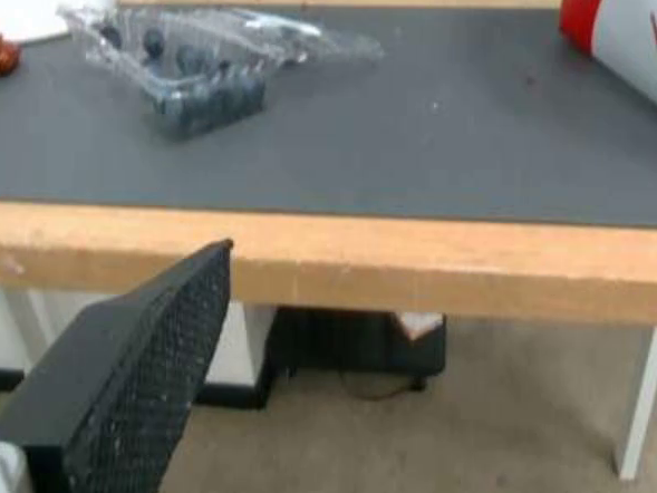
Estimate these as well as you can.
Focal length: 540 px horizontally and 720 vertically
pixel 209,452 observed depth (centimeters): 124.5
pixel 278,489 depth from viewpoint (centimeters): 116.1
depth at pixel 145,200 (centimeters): 34.1
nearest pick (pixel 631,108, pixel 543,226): pixel 543,226
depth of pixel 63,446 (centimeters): 7.6
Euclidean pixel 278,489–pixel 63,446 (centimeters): 114.5
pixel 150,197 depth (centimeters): 34.3
